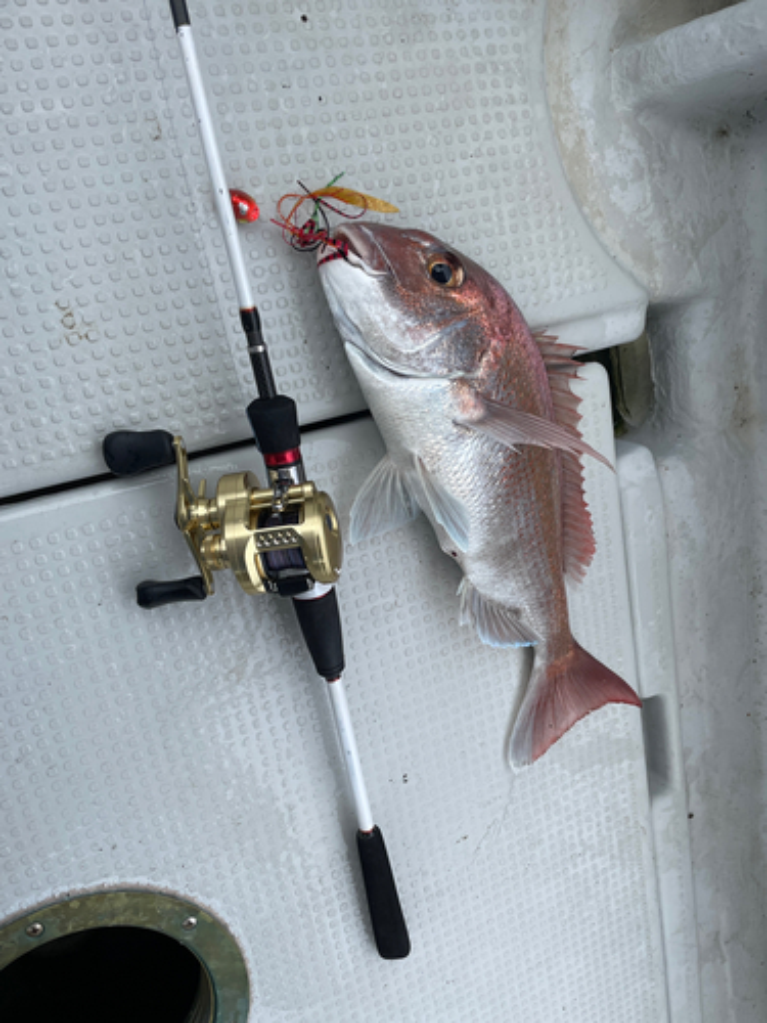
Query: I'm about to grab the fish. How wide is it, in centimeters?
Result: 13.9 centimeters
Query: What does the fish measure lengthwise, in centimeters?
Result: 30.7 centimeters
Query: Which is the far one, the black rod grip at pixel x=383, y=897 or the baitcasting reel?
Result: The black rod grip
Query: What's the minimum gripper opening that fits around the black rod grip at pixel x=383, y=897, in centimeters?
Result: 1.9 centimeters
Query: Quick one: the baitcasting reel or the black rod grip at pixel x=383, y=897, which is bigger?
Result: The baitcasting reel
